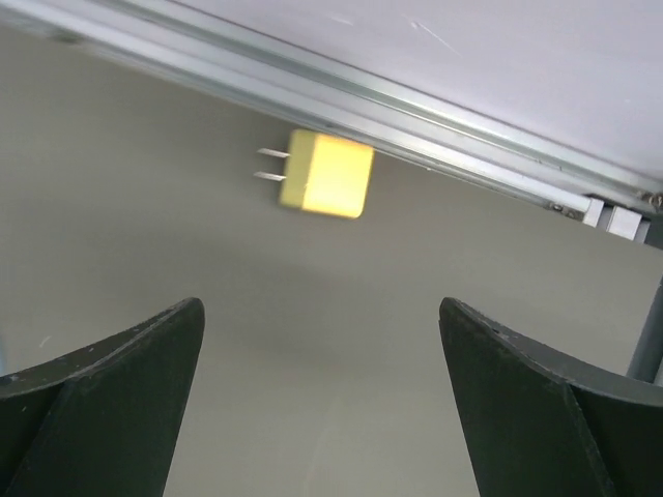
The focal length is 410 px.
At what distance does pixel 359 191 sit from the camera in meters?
0.22

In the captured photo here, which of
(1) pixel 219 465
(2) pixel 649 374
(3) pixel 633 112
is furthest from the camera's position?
(2) pixel 649 374

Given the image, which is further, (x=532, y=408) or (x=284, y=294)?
(x=284, y=294)

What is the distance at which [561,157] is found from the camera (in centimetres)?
26.1

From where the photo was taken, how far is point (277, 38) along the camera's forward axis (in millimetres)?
242

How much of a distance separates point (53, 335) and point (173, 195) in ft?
0.36

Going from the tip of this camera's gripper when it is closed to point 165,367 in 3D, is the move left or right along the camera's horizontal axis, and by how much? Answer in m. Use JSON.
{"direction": "left", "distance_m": 0.043}

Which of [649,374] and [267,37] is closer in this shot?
[267,37]

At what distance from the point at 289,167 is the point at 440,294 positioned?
0.400 feet

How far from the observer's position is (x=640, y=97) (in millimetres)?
204

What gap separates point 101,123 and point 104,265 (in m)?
0.08

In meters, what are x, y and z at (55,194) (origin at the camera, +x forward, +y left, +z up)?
(0.234, 0.161, 0.034)

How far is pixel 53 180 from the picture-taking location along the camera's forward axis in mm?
234

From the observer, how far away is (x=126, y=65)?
23.4 centimetres

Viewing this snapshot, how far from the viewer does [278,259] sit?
24.7cm

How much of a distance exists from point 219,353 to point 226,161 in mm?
116

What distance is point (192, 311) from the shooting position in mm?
136

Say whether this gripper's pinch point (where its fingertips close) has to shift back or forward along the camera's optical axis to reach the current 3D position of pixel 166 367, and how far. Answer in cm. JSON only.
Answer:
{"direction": "back", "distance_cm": 3.5}

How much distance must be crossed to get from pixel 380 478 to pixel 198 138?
9.48 inches

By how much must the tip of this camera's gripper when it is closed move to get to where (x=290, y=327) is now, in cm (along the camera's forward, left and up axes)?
(10.0, 2.1, -2.6)

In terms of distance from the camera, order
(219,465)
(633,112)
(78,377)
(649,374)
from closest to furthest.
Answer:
(78,377), (633,112), (219,465), (649,374)

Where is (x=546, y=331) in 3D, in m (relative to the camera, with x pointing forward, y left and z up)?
(0.263, -0.140, -0.052)

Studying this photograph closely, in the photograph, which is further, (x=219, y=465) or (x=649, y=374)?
(x=649, y=374)

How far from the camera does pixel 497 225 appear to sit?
0.26 metres

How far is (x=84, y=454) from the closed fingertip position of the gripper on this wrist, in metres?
0.09

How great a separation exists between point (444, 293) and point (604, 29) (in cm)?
15.4

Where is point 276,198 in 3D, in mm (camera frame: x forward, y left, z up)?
(245, 33, 32)
